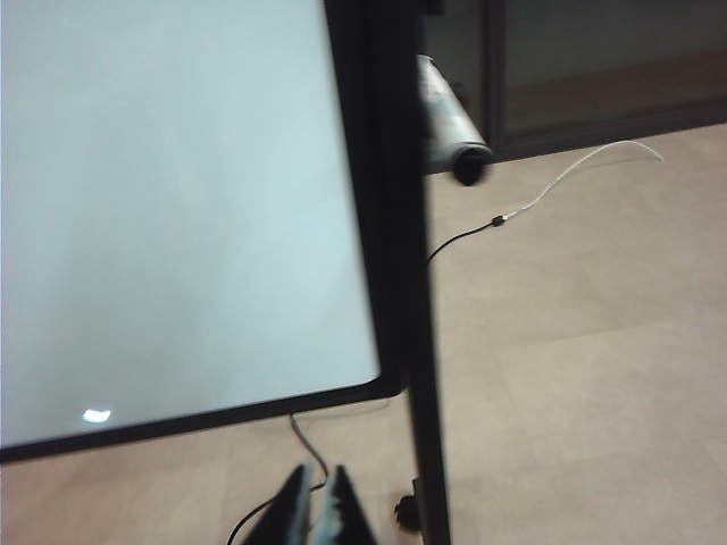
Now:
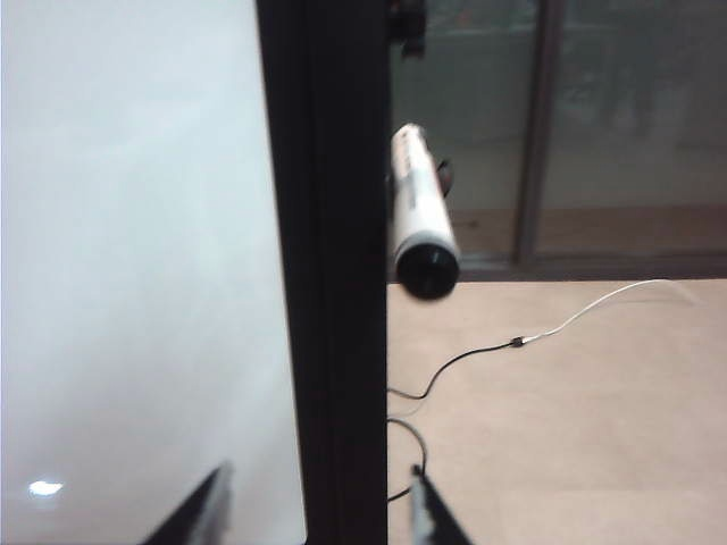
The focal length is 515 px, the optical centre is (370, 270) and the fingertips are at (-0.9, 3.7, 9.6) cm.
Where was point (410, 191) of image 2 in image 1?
[445, 112]
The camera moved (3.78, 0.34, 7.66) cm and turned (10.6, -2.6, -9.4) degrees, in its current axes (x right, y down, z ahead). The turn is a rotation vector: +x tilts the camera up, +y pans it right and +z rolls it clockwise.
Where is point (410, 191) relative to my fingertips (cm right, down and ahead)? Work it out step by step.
In image 1: (445, 112)
Lens distortion: small
Corrected for the turn = (445, 112) rotated by (-10.6, 2.6, 9.4) degrees = (482, 226)
Disparity in x = 482 − 410 = 72 px
Pixels from centre = 482 − 370 = 112 px
Depth = (focal length × move right − pixels from centre × move ahead) / disparity = (515 × 3.78 − 112 × 7.66) / 72 = (1946.7 − 857.92) / 72 = 1088.78 / 72 = 15.1 cm
Right of the camera = (x − centre x) × depth / focal length = (410 − 370) × 15.1 / 515 = 1.2 cm
Down from the camera = (y − centre y) × depth / focal length = (191 − 270) × 15.1 / 515 = -2.3 cm
Offset = (right, down, depth) − fingertips = (1.2, -2.3, 15.1) − (-0.9, 3.7, 9.6) = (2.1, -6.0, 5.5) cm
Between the fingers? no
